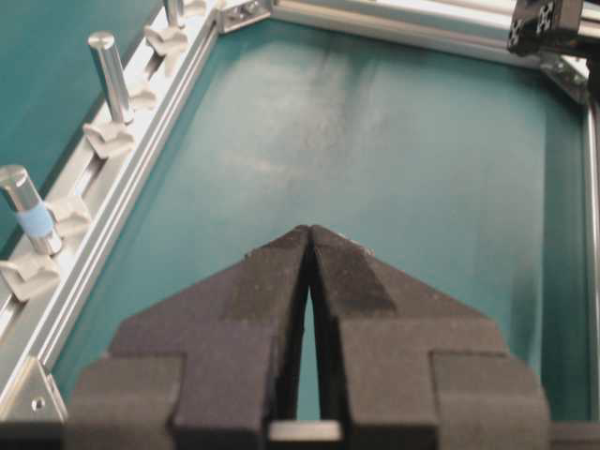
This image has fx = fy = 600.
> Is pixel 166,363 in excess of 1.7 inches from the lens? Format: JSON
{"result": true}
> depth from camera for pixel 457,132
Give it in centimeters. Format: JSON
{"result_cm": 35.2}
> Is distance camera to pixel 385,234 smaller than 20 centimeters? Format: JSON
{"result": false}
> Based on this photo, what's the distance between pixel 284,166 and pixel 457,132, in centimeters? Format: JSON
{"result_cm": 10.6}
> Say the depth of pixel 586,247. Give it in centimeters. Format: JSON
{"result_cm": 31.1}
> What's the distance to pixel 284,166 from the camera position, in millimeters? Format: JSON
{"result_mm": 333}
